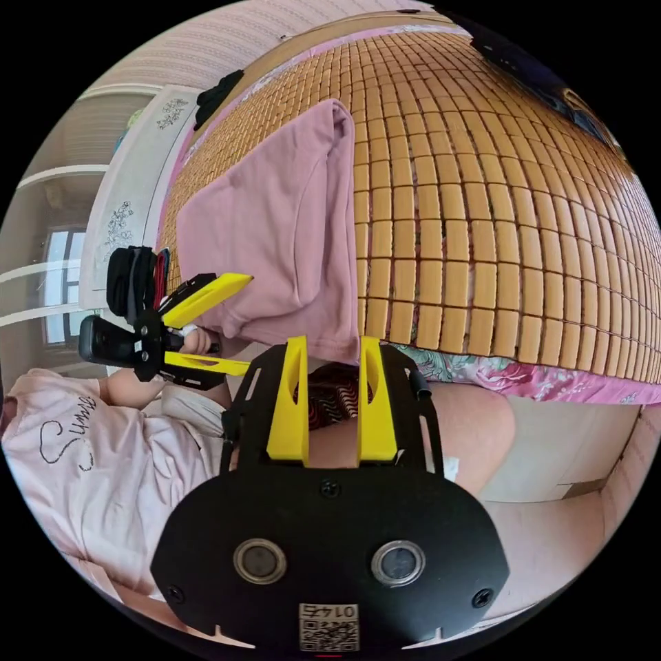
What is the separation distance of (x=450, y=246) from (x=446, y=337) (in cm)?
8.5

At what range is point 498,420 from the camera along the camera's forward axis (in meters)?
0.136

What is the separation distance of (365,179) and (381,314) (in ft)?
0.523

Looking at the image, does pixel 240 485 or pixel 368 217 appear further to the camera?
pixel 368 217

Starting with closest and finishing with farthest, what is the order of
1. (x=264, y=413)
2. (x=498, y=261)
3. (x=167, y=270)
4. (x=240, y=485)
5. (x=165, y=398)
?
1. (x=240, y=485)
2. (x=264, y=413)
3. (x=498, y=261)
4. (x=165, y=398)
5. (x=167, y=270)

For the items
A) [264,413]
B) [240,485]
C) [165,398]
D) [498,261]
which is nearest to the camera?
[240,485]

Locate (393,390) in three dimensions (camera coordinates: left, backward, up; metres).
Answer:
(-0.027, -0.080, -0.023)

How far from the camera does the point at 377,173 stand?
170 mm

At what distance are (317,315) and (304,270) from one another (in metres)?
0.054

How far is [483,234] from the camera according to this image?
128 millimetres

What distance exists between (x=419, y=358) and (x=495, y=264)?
0.118 m

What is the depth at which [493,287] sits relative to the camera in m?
0.132

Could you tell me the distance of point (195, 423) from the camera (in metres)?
0.354

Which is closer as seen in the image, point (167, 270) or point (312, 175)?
point (312, 175)

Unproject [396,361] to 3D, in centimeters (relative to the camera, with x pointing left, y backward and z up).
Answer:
(-3.2, -9.5, -1.2)

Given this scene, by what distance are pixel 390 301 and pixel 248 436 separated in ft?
0.558

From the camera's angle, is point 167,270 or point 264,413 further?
point 167,270

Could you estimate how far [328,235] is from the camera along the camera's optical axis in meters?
0.200

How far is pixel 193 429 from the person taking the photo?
0.980 ft

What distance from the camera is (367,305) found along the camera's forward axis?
20.1cm

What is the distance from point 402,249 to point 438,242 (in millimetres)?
36

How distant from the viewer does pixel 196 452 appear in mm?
256

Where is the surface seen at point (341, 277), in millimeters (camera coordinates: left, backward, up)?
(-9, -196, 63)
